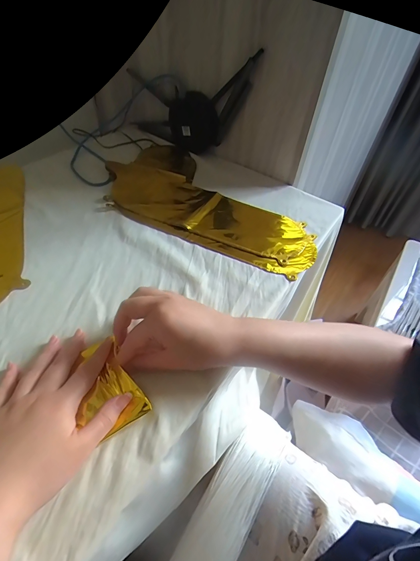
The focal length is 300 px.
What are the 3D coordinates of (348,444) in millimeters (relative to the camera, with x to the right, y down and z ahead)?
(258, 307, 555)

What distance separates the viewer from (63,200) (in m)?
0.52

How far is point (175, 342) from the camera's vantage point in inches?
11.20

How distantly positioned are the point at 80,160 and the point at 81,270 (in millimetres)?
316

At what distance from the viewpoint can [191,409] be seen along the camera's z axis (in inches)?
11.95

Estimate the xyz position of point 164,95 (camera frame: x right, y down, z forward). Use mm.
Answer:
(-97, -397, 636)

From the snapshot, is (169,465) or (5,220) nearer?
(169,465)

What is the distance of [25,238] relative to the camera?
44.9cm

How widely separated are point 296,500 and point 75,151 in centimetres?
73.4

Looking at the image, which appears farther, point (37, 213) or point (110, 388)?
point (37, 213)

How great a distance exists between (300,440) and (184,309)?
510 mm

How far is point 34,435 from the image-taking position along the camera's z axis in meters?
0.24

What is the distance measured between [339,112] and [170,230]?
472mm

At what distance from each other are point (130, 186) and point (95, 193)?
64mm

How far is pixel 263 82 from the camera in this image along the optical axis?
20.55 inches

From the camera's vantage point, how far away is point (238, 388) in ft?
1.55

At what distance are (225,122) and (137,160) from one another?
0.640ft

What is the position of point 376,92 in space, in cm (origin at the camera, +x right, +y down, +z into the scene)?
(44.4, -50.1, 79.0)

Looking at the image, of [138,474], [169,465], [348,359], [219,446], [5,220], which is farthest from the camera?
[5,220]

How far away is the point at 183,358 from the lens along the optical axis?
0.29 metres

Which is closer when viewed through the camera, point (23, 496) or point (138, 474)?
point (23, 496)

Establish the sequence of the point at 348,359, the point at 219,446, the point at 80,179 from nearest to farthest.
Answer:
the point at 348,359
the point at 219,446
the point at 80,179

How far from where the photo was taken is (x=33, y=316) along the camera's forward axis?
363mm
